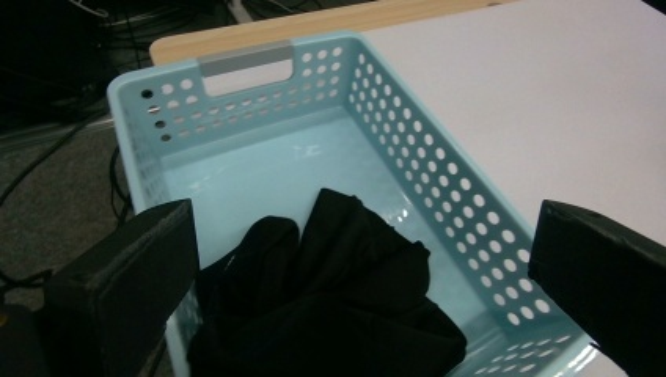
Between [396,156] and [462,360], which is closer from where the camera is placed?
[462,360]

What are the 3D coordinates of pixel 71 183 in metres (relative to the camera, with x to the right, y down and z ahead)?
(-0.801, -0.018, 1.034)

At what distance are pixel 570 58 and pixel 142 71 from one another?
54.4 centimetres

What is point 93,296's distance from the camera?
0.05 m

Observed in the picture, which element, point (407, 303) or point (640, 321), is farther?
point (407, 303)

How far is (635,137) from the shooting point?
1.332 feet

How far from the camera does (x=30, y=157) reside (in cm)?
107.0

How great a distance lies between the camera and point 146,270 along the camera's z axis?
66mm

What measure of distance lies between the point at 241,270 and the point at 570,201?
327 millimetres

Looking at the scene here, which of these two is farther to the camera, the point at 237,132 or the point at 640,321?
the point at 237,132

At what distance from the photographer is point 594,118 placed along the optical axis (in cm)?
41.8

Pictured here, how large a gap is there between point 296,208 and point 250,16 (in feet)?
5.07

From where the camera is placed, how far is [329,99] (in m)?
0.36

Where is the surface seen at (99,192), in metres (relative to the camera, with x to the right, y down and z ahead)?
(-0.707, 0.011, 1.024)

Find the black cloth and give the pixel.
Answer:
(330, 299)

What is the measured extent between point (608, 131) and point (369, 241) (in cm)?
35.3

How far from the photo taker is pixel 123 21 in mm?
1483

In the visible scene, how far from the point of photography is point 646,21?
1.834ft
